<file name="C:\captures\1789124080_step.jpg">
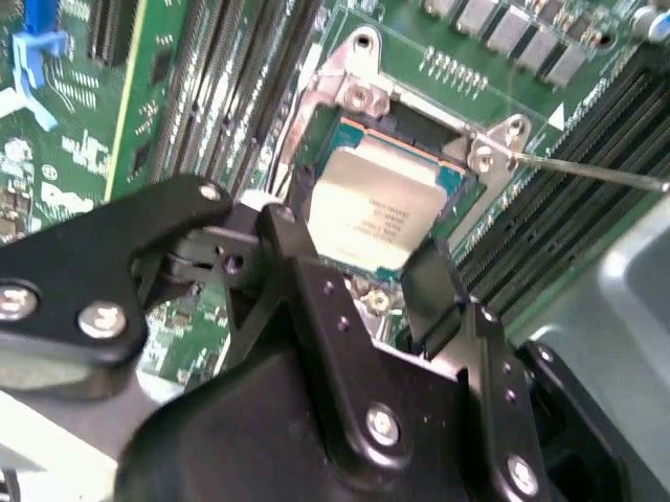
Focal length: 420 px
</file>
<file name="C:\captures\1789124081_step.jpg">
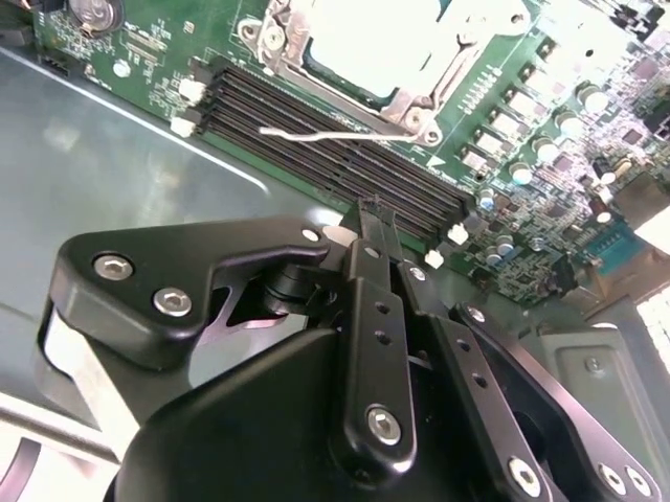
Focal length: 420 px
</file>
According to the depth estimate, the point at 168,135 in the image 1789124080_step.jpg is 135 millimetres from the camera.
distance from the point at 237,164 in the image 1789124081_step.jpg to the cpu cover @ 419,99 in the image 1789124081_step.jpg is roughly 99 millimetres
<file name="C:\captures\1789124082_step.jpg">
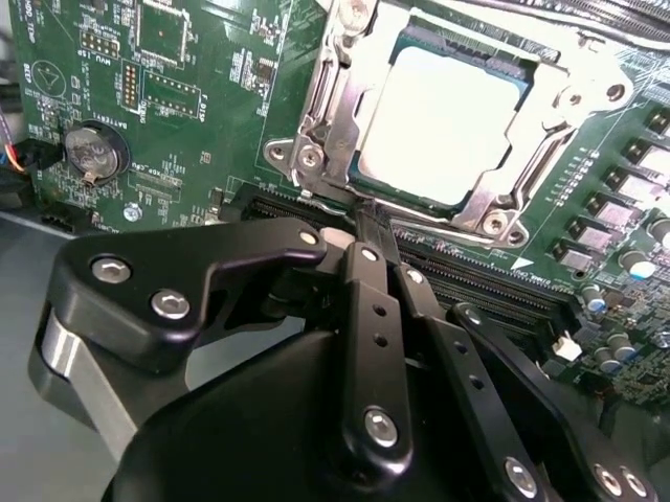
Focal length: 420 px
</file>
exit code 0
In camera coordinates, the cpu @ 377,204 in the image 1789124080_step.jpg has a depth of 143 millimetres.
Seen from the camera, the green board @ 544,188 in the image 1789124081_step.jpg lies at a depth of 200 millimetres.
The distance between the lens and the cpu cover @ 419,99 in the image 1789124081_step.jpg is 181 millimetres.
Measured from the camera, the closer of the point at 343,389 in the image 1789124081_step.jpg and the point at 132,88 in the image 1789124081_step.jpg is the point at 343,389 in the image 1789124081_step.jpg.
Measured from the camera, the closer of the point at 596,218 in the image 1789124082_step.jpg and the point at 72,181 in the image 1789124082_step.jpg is the point at 596,218 in the image 1789124082_step.jpg.
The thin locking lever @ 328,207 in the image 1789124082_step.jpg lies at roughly 157 millimetres from the camera.
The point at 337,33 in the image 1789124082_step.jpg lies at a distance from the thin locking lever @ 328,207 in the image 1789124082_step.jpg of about 60 millimetres.
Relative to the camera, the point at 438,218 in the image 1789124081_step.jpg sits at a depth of 220 millimetres.
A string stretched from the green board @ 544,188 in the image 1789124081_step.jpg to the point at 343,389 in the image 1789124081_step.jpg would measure 173 millimetres.
